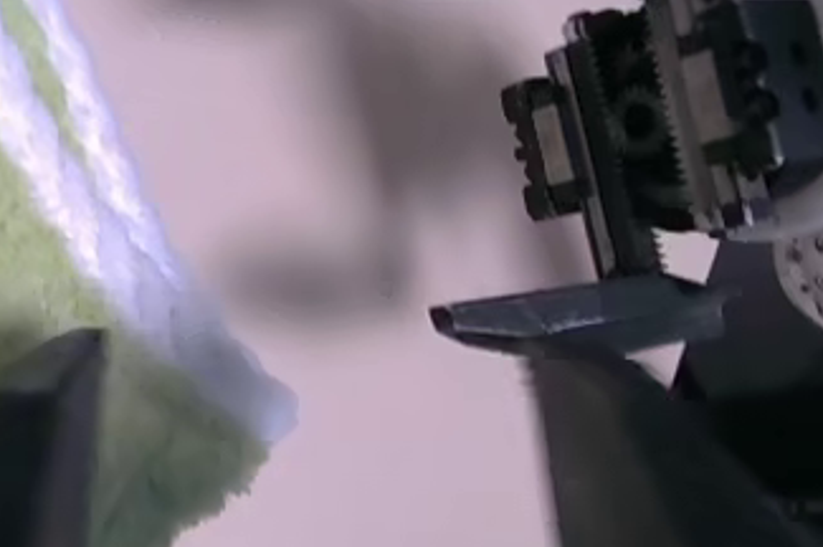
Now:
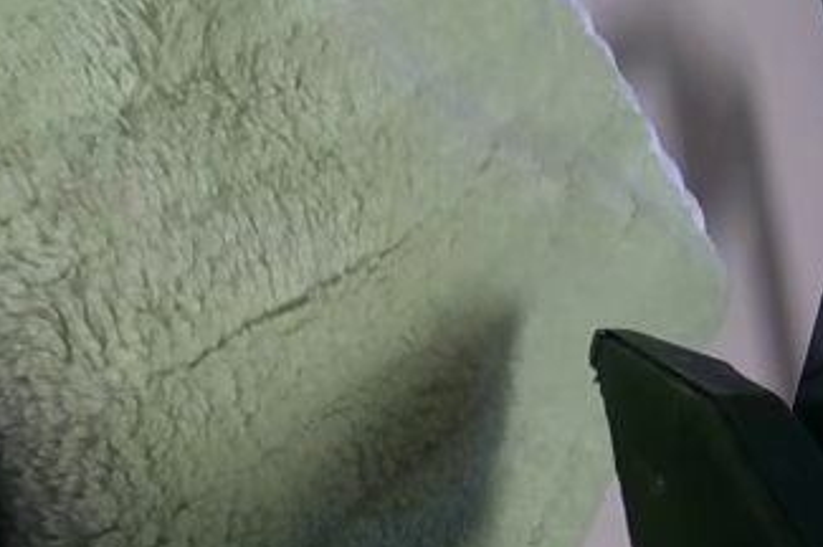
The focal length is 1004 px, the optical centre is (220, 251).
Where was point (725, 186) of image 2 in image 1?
[470, 168]
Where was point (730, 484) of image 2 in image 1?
on the gripper
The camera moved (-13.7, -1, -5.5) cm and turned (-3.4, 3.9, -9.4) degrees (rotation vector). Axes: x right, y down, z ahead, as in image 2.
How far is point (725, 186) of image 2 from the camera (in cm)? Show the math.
In image 1: (470, 168)
Lens distortion: small
With the camera's turn undone = (470, 168) rotated by (3.4, -3.9, 9.4) degrees = (415, 146)
Parallax in x = 415 - 725 = -310 px
Pixels from centre = 415 - 220 = 195 px
Depth = (focal length · move right - pixels from centre · move ahead) / parallax = (1004 · (-13.7) - 195 · (-5.5)) / (-310) = (-13754.8 - (-1072.5)) / (-310) = -12682.3 / (-310) = 40.9 cm
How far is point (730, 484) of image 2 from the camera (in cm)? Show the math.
In image 1: it moves with the camera, so can't triangulate
Depth by eye ≈ 8.9 cm
